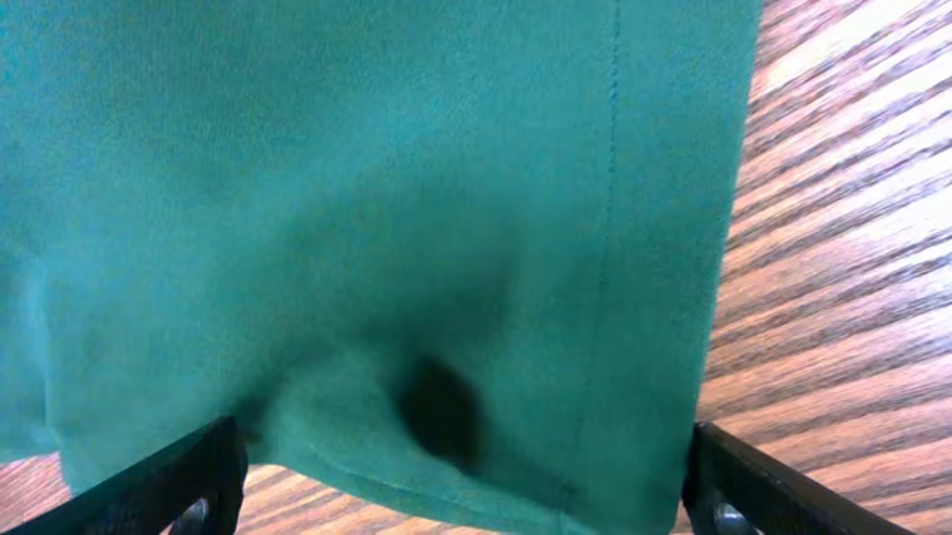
<question>In the left-right direction, how far is the green cloth seen at (365, 207) from the fingers?
A: left 2.3 cm B: right 2.3 cm</question>
<answer>A</answer>
<question>Compute the distance along the gripper's forward axis from the finger tips to the green cloth seen at (365, 207).
A: 2.7 cm B: 5.2 cm</question>
<answer>A</answer>
